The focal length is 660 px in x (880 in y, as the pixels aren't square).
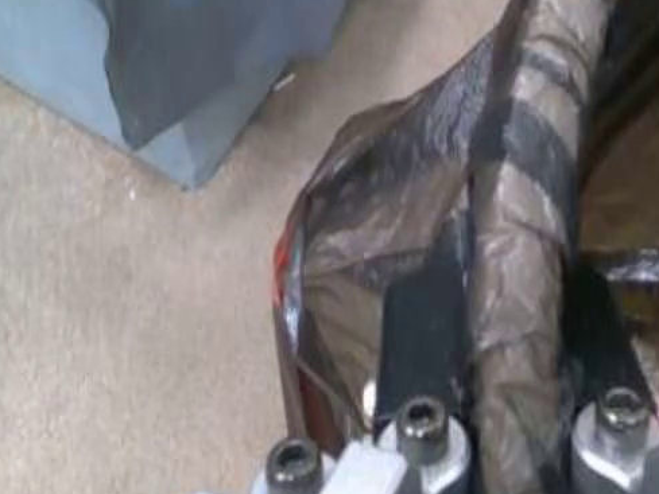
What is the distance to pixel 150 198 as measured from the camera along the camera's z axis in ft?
2.01

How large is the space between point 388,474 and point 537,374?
0.03 m

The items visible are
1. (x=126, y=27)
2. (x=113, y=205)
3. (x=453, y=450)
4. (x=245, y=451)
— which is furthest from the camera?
(x=113, y=205)

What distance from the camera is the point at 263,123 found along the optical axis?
64.2 cm

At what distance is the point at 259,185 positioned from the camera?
61.3 cm

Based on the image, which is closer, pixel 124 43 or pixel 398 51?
pixel 124 43

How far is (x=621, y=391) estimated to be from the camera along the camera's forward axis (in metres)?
0.10

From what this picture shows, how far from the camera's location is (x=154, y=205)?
1.998 ft

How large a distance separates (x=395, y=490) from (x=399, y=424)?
13 mm

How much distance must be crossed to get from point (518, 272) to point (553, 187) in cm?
1.3

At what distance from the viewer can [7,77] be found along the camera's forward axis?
64.7cm

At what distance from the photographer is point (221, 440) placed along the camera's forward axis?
517 mm

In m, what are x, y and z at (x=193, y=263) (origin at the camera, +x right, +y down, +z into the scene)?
(-0.110, 0.010, 0.583)

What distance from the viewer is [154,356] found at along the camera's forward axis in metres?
0.55

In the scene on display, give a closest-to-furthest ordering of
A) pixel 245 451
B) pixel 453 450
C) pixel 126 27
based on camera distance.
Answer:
pixel 453 450, pixel 126 27, pixel 245 451

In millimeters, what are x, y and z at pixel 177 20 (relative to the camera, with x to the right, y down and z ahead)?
(-87, -101, 413)

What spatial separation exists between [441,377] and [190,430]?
0.44 m

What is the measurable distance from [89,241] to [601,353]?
1.794ft

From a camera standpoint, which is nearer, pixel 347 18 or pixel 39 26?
pixel 39 26

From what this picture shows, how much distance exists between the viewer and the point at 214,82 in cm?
46.3

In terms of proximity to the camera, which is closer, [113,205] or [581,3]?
[581,3]

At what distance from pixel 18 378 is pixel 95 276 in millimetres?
80

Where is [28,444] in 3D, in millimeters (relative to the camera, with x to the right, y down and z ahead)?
(-214, 108, 524)
